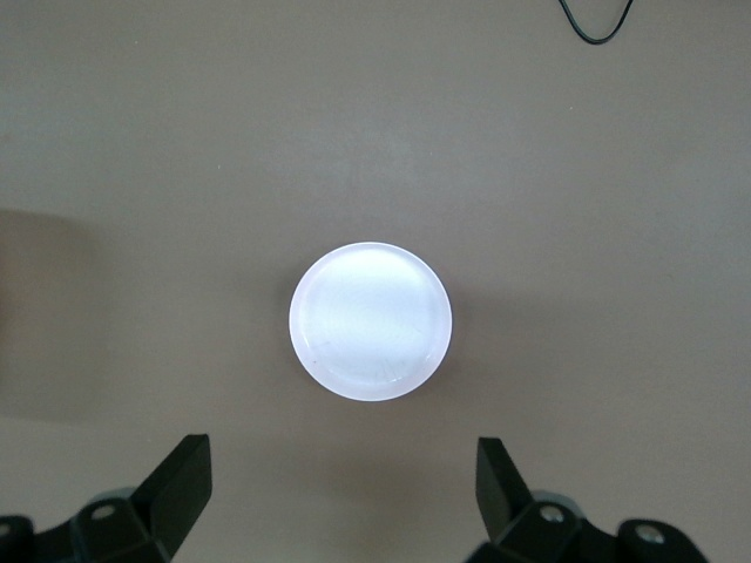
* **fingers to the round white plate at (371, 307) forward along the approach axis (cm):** 36.4
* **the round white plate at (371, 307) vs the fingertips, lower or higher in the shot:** higher
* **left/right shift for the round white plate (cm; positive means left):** -0.6
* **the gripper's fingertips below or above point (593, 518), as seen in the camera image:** above
